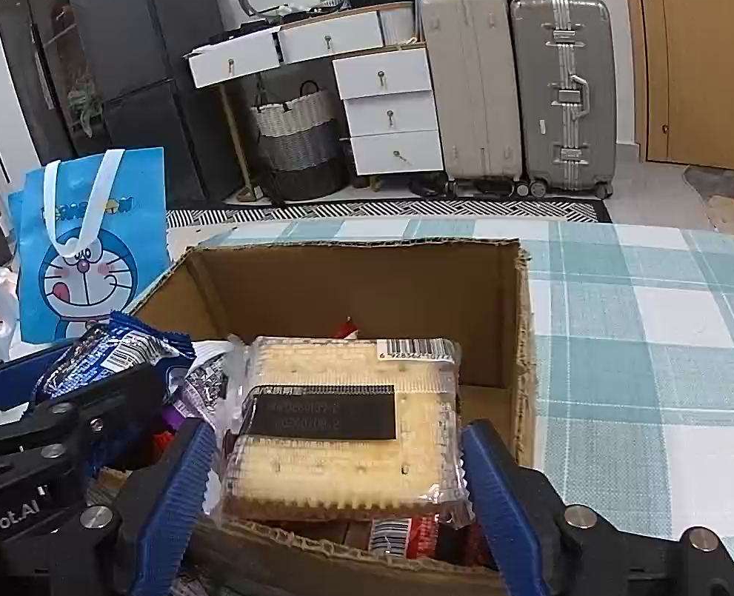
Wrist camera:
What's the front-to-back distance from the checked tablecloth seen at (686, 394) to the surface at (241, 161), relative to the camera? Measure in millimeters. Roughly is fine. Answer: 1989 millimetres
Quick one: depth of the surface at (426, 576)? Measure in millimeters. Roughly is fine. Answer: 93 millimetres
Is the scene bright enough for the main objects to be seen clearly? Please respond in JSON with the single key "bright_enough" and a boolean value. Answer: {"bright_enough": true}
The surface at (612, 340) closer than the surface at (491, 62)? Answer: yep
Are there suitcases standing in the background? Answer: Yes, there are.
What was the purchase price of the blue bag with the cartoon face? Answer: The photo does not show its price.
